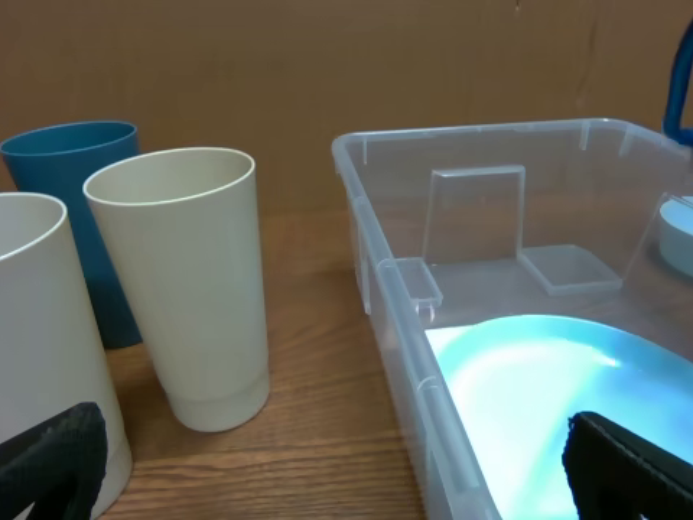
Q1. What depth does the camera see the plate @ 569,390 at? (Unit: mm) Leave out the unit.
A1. 306

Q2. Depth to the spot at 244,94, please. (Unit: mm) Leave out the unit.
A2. 543

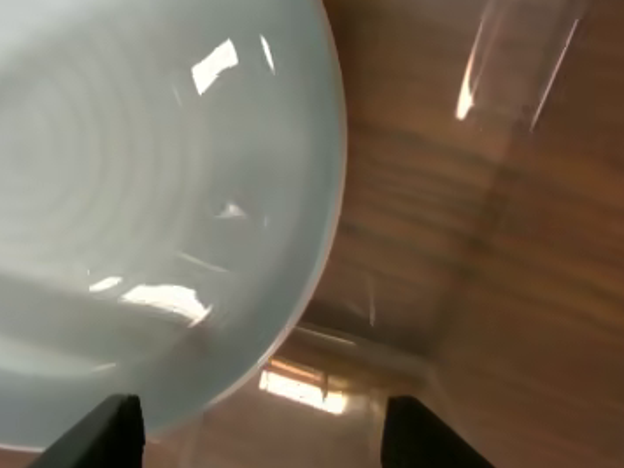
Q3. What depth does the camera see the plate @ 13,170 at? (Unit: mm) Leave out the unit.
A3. 152

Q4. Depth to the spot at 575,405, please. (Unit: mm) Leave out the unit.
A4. 187

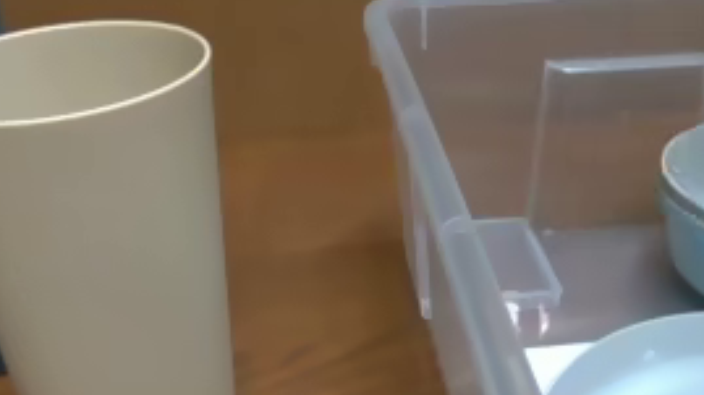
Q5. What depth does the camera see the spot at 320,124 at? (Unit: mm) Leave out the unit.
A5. 623

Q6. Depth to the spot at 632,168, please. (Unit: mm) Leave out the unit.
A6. 471

